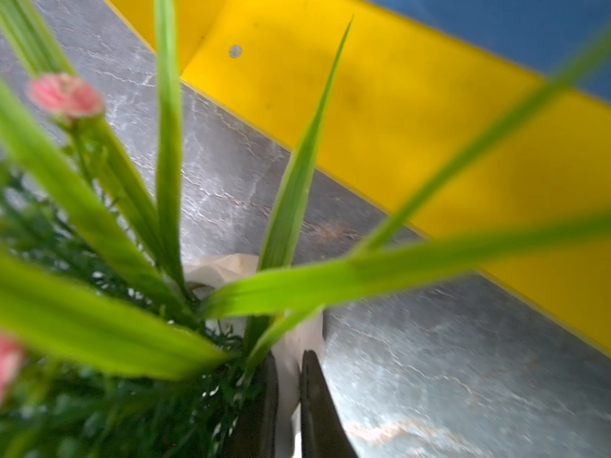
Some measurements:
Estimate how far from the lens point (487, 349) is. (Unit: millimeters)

153 mm

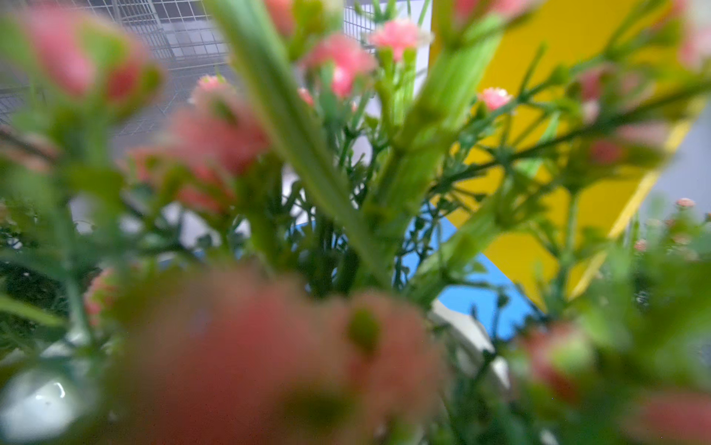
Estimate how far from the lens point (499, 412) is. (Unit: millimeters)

67 mm

